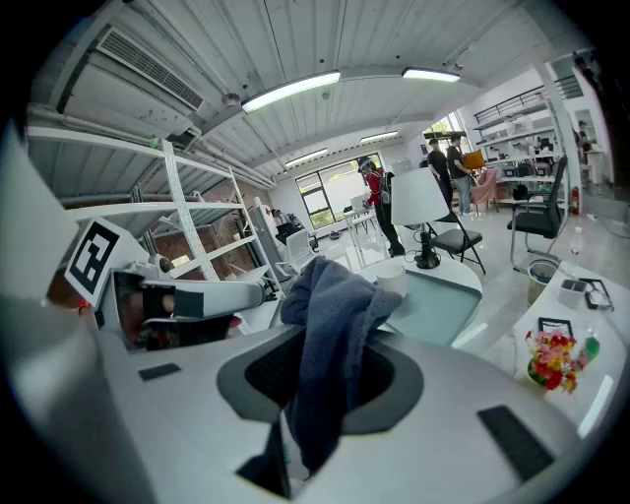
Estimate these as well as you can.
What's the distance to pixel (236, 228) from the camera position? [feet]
approximately 7.6 feet
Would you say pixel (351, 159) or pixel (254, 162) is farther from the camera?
pixel (351, 159)
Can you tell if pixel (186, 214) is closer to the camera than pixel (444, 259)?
nope
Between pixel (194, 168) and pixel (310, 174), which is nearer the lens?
pixel (194, 168)
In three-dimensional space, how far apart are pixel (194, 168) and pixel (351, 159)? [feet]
approximately 15.5 feet
